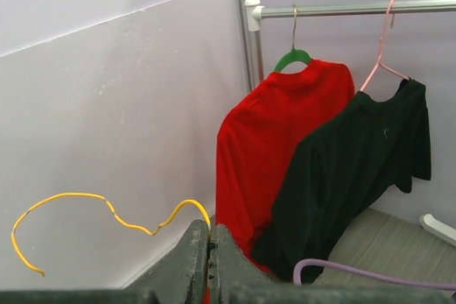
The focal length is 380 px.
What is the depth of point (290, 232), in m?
0.647
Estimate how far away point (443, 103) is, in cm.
77.9
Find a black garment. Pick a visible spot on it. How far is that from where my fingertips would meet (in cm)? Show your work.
Where the fingertips would meet: pixel (206, 227), depth ≈ 14.9 cm
Black garment: pixel (363, 153), depth ≈ 72.7 cm
Forward = object depth − fingertip depth = 72.7 − 14.9 = 57.8 cm
Right of the fingertips ≈ 29.4 cm
Down from the fingertips ≈ -7.2 cm
Distance = √(forward² + right² + down²) = √(57.8² + 29.4² + (-7.2)²) = 65.2 cm
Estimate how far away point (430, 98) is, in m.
0.791
